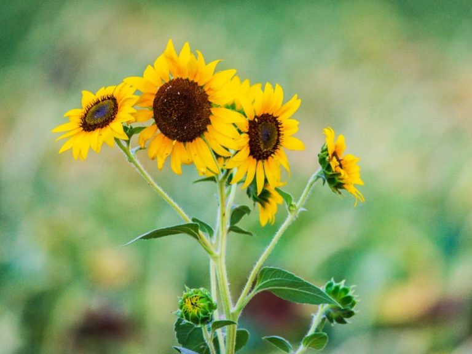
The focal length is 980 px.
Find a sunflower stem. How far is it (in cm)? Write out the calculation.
Position in the image: (222, 263)
Edges: (219, 176), (228, 353)
Span in pixels = √((228 - 219)² + (353 - 176)²) = 177 px
True span ≈ 15.9 cm
Distance = focal length · true span / span in pixels = 980 · 15.9 / 177 = 88.0 cm
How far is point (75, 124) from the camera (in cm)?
85.9
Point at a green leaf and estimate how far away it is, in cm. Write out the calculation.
Position in the image: (290, 287)
Edges: (257, 276), (338, 303)
Span in pixels = √((338 - 257)² + (303 - 276)²) = 85 px
True span ≈ 7.5 cm
Distance = focal length · true span / span in pixels = 980 · 7.5 / 85 = 86.5 cm
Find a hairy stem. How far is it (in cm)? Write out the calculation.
Position in the image: (273, 243)
Edges: (236, 317), (318, 169)
Span in pixels = √((318 - 236)² + (317 - 169)²) = 169 px
True span ≈ 15.1 cm
Distance = focal length · true span / span in pixels = 980 · 15.1 / 169 = 87.6 cm
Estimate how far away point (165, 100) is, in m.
0.84
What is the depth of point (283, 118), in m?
0.86
